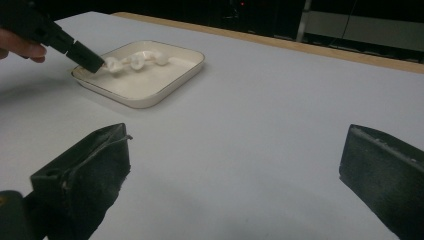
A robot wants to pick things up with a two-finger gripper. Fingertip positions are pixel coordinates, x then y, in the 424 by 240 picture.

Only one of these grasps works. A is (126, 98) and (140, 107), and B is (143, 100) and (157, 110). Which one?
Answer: B

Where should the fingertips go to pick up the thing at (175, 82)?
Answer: [[126, 118], [131, 95]]

